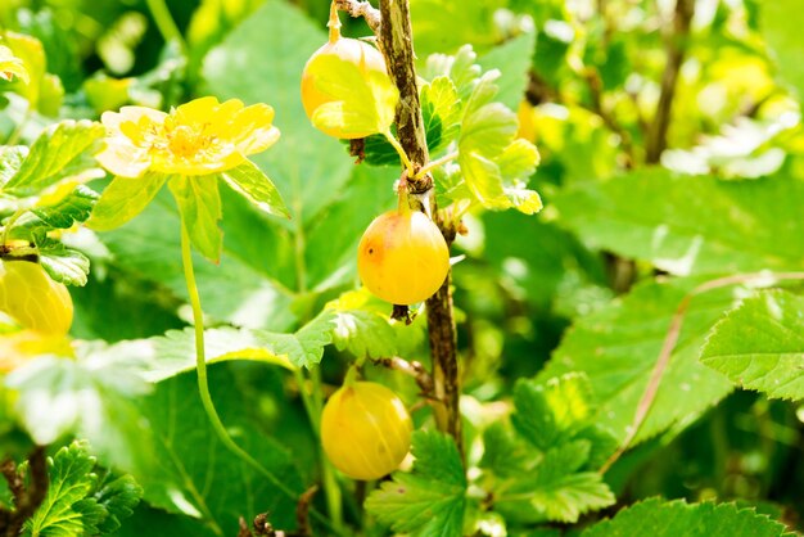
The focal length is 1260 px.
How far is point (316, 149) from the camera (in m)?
0.290
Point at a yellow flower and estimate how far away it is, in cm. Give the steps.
Location: (185, 138)
Edge pixels: (98, 154), (278, 129)
Size in the image = √((278 − 98)² + (154 − 129)²) = 182 px
Real size ≈ 3.0 cm
Depth = focal length × real size ÷ size in the image = 1260 × 3.0 ÷ 182 = 20.8 cm
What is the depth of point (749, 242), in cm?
29.6
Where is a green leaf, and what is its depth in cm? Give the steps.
Location: (637, 351)
Edge pixels: (540, 377), (740, 289)
Size in the image = √((740 − 540)² + (377 − 289)²) = 219 px
Real size ≈ 4.9 cm
Depth = focal length × real size ÷ size in the image = 1260 × 4.9 ÷ 219 = 28.2 cm
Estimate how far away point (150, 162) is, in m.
0.199
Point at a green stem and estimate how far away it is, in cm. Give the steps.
Location: (204, 378)
Edge pixels: (181, 224), (335, 532)
Size in the image = √((335 − 181)² + (532 − 224)²) = 344 px
Real size ≈ 5.9 cm
Depth = focal length × real size ÷ size in the image = 1260 × 5.9 ÷ 344 = 21.6 cm
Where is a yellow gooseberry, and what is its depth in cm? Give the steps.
Location: (365, 431)
Edge pixels: (356, 382), (374, 478)
Size in the image = √((374 − 356)² + (478 − 382)²) = 98 px
Real size ≈ 1.8 cm
Depth = focal length × real size ÷ size in the image = 1260 × 1.8 ÷ 98 = 23.1 cm
